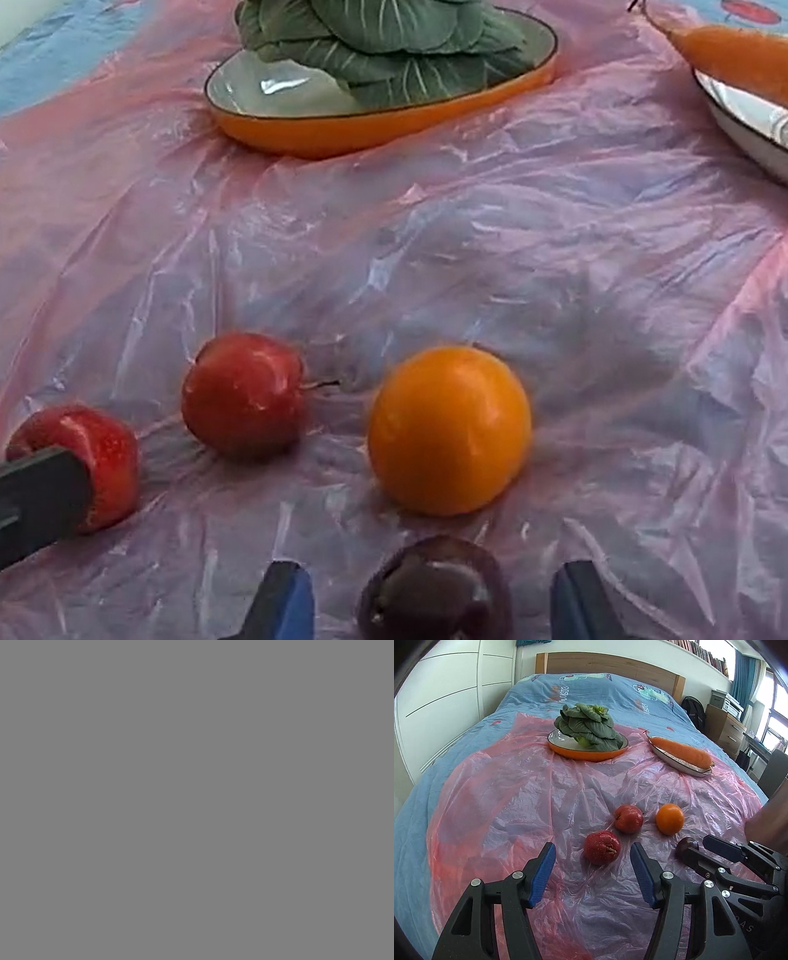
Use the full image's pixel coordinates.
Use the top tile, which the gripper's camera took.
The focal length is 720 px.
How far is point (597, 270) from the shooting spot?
8.06 inches

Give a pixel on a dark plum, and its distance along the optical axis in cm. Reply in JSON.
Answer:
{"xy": [435, 624], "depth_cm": 12.5}

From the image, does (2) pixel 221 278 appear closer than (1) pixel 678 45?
Yes

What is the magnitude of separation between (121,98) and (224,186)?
155mm

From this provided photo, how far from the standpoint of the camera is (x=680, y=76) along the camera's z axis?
295 millimetres

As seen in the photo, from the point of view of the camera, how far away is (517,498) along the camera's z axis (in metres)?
0.159

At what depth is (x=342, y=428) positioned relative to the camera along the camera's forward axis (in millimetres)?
186

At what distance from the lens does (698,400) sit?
0.537 ft

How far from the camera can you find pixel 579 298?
0.649 ft

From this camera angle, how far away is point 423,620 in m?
0.126

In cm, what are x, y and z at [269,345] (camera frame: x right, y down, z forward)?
(-3.2, 0.6, 18.6)

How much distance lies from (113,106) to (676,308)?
1.046 ft

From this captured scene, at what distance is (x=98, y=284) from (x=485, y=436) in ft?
0.491

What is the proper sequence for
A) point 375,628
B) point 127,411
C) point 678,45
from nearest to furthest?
point 375,628 < point 127,411 < point 678,45

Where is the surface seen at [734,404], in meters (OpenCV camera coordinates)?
(0.082, 0.019, 0.160)

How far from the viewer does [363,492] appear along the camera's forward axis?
0.170 m

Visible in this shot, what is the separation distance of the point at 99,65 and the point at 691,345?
0.408m

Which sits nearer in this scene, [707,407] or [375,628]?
[375,628]
